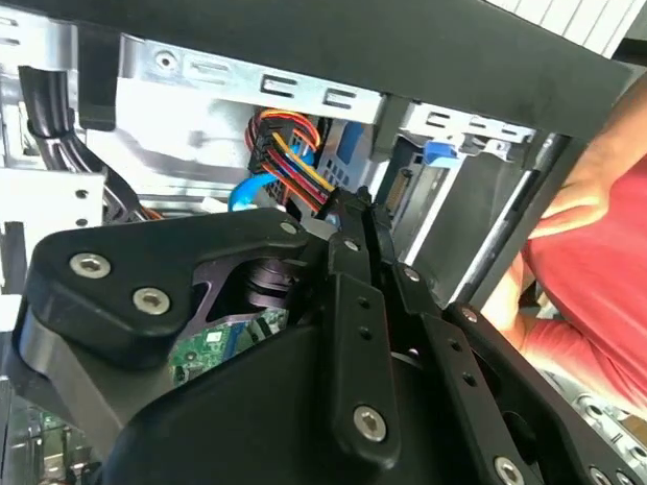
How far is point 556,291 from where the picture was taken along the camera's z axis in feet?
2.495

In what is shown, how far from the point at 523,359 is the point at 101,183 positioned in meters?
0.130

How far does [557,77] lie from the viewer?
172mm

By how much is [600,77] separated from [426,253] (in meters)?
0.154

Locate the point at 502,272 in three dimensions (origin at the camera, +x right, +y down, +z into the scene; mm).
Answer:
(108, 18, 249)

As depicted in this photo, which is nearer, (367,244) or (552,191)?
(367,244)

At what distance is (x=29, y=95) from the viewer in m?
0.122

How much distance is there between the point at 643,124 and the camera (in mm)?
508

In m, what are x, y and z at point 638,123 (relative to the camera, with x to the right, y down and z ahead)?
(0.392, -0.148, 0.508)

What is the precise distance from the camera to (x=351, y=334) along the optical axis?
79 mm

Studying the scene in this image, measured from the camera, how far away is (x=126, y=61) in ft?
0.346

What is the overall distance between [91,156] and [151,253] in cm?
9.7

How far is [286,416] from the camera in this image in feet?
0.216

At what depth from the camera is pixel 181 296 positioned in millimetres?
74

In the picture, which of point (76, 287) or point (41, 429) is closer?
point (76, 287)

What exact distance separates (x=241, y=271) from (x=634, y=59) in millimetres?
957

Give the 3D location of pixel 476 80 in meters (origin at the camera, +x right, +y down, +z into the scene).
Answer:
(0.057, -0.061, 0.154)

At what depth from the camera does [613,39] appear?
0.436 meters

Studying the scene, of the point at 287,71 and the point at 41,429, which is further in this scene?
the point at 41,429

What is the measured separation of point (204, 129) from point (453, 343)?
257mm

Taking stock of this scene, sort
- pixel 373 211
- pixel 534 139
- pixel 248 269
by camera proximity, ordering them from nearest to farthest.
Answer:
1. pixel 248 269
2. pixel 373 211
3. pixel 534 139

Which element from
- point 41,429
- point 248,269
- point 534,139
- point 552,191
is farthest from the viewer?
point 41,429

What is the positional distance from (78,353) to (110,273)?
0.045 ft
